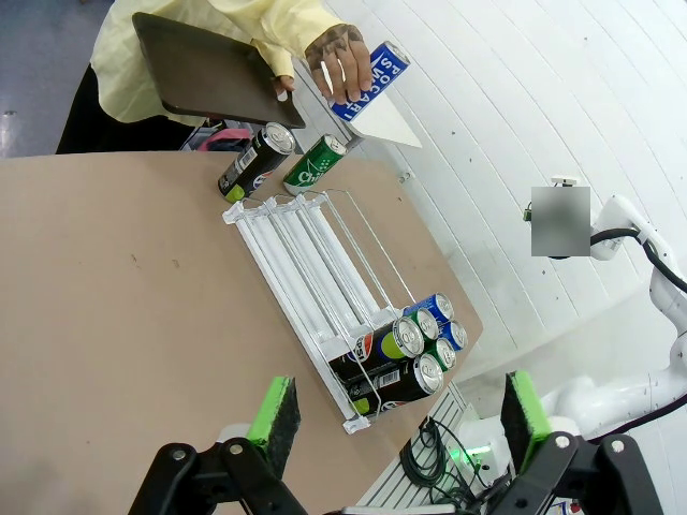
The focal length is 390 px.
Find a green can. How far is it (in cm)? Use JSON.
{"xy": [327, 150], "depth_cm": 64.5}
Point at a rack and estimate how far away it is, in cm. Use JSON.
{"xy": [335, 300], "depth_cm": 65.1}
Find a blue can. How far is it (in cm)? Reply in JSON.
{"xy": [440, 306], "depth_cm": 61.4}
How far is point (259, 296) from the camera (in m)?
0.55
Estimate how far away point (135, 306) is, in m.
0.40
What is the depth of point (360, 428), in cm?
53.1
